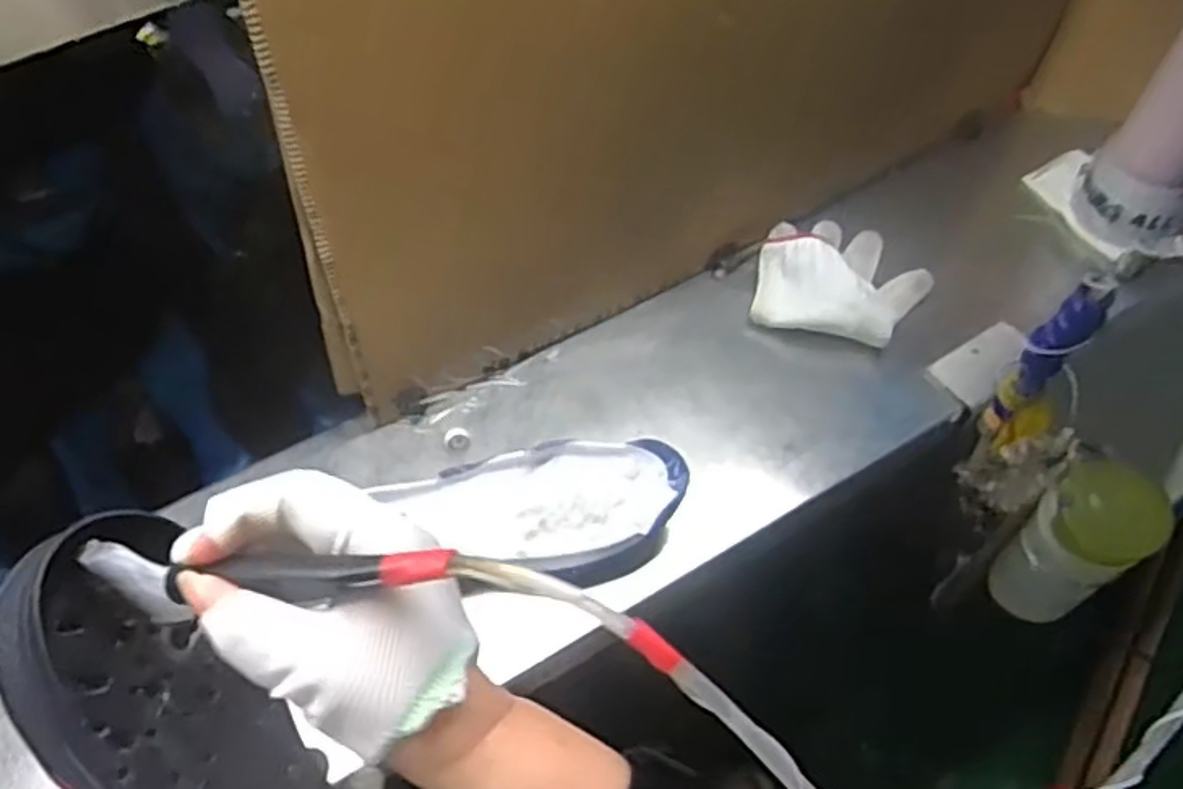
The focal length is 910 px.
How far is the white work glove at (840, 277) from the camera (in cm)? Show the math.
Edge pixels: (758, 257), (931, 290)
Real size: about 13.6 cm
Size in pixels = sqrt((931 - 758)^2 + (290 - 257)^2) = 176 px
Depth = focal length * real size / size in pixels = 910 * 13.6 / 176 = 70.3 cm
